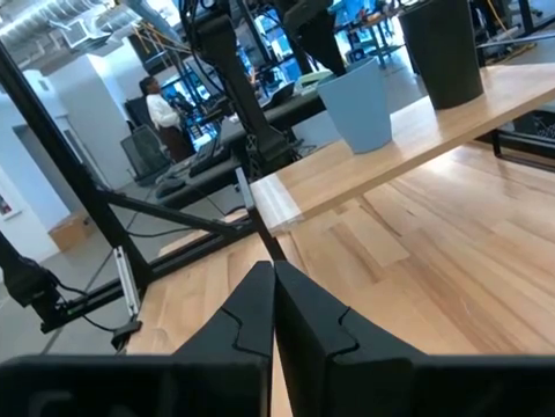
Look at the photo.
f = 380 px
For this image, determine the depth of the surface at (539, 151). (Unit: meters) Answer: 0.599
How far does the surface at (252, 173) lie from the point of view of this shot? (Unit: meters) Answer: 0.802
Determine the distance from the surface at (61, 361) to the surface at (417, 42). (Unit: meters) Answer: 0.535
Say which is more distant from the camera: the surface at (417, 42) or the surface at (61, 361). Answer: surface at (417, 42)
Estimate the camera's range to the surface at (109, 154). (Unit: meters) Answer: 4.828
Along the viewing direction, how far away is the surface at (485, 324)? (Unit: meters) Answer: 0.376
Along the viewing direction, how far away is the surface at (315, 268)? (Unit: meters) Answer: 0.595
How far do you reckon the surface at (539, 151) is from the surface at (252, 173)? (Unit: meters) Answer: 0.491
